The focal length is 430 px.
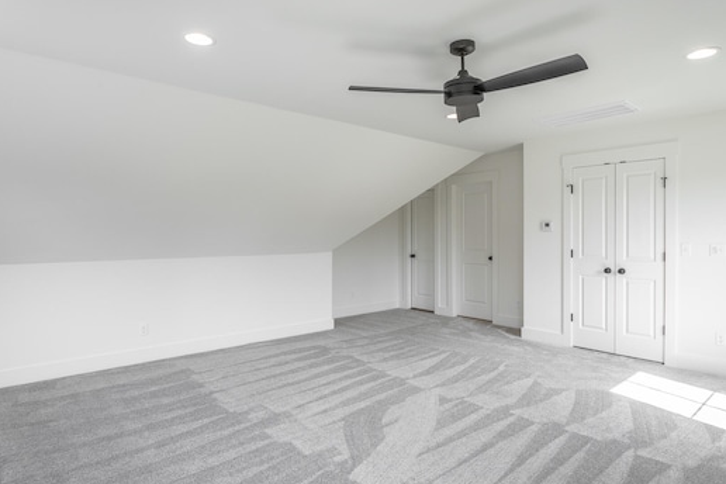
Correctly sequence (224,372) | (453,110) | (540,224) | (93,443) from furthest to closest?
(540,224) → (224,372) → (453,110) → (93,443)

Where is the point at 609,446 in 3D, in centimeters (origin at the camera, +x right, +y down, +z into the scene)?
(155, 128, 272)

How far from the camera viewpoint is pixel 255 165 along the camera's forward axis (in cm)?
413

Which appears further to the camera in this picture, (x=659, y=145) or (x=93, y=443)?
(x=659, y=145)

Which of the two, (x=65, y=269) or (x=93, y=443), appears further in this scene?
(x=65, y=269)

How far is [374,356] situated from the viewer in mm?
4734

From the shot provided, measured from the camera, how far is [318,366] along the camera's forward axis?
4410mm

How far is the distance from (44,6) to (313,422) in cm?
288

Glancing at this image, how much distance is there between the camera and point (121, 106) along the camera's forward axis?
122 inches

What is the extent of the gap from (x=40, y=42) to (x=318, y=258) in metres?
4.12

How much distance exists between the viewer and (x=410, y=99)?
3.43m

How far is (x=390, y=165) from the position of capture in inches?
197

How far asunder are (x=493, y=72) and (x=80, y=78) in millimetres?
2730

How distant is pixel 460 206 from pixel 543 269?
6.25 feet

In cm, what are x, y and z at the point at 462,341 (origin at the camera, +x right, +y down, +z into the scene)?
(122, 122, 535)

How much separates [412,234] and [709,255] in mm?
4356

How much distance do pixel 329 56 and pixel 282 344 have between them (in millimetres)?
3666

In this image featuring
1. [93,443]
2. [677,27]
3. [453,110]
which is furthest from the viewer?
[453,110]

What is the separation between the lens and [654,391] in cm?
365

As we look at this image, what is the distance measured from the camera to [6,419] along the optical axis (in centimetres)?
328

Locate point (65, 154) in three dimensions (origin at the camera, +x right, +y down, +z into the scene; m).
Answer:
(-2.21, -0.66, 3.28)

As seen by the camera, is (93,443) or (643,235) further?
(643,235)

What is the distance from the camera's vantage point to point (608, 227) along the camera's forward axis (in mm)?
4704
